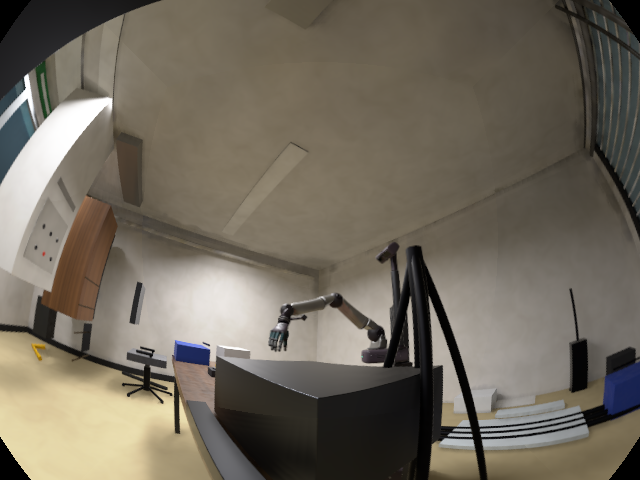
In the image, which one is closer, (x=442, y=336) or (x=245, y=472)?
(x=245, y=472)

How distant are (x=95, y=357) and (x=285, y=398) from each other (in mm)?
4512

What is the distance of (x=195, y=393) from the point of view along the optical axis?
0.67 metres

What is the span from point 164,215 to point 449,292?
5149 millimetres

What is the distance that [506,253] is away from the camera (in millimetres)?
2425

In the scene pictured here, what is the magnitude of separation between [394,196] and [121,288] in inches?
191.71

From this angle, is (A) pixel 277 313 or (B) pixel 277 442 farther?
(A) pixel 277 313

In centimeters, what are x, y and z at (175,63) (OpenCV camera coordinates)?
(-128.9, -157.5, 128.5)

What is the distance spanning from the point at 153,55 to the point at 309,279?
17.701 ft

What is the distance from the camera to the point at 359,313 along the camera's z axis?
4.417ft

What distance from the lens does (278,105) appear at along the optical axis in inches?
72.90

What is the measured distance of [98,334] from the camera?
2.31m

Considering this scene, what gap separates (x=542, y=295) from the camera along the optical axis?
1.83 m

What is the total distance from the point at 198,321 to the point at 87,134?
3.58 meters

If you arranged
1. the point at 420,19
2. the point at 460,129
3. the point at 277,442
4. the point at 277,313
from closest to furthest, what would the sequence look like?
the point at 277,442
the point at 420,19
the point at 460,129
the point at 277,313

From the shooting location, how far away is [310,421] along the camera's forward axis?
0.727ft

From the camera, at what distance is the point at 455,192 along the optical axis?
286.5 centimetres

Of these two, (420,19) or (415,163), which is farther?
(415,163)

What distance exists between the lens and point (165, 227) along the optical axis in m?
3.83

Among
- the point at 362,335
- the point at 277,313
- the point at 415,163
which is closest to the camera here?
the point at 415,163

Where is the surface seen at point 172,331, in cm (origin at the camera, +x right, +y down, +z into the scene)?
(-268.6, 166.6, 328.2)

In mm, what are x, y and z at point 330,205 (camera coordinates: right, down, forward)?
(156, -513, 3336)

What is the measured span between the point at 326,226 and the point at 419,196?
1.64 metres
